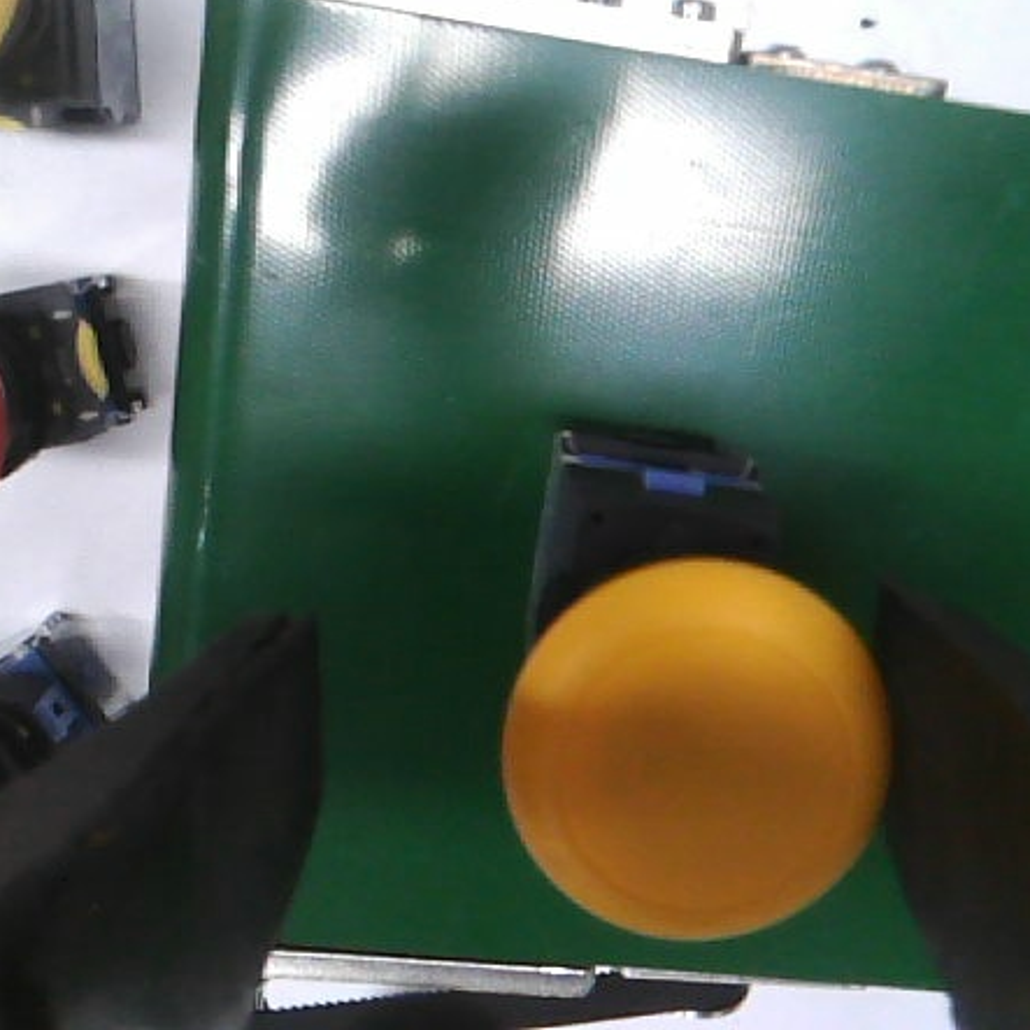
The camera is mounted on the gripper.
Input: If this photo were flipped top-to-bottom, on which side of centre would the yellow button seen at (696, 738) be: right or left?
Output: right
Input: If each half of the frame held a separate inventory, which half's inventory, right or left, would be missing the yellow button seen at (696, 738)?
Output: left
